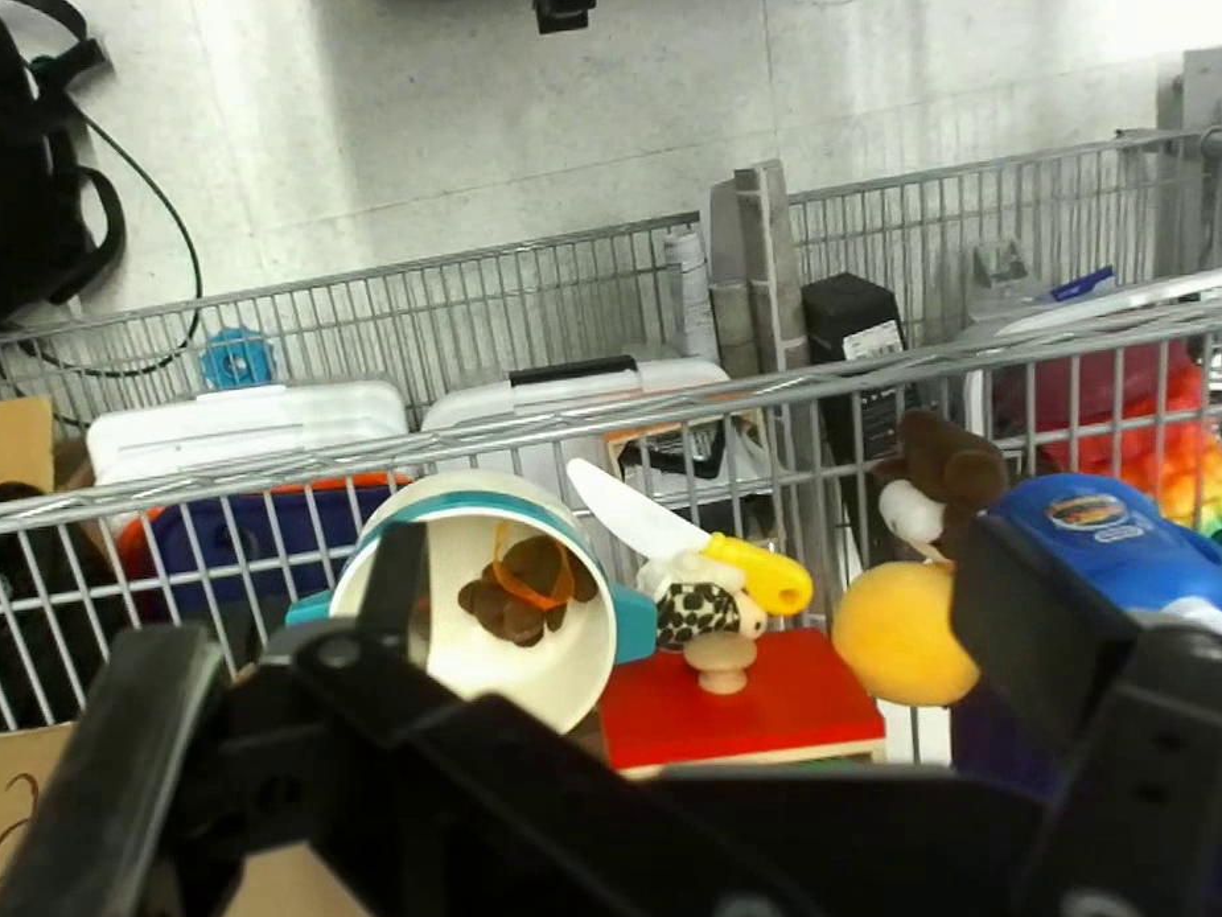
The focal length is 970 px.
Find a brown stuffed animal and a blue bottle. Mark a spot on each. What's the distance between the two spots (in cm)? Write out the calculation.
Brown stuffed animal: at (943, 481), depth: about 42.3 cm
Blue bottle: at (1155, 567), depth: about 38.0 cm
Gap in the image plane: about 7.2 cm
Depth gap = 42.3 - 38.0 = 4.3 cm
Distance = sqrt(gap in the image plane^2 + depth gap^2) = sqrt(7.2^2 + 4.3^2) = 8.4 cm
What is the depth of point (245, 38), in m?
1.051
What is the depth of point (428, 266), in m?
1.033
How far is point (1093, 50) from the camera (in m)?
1.066
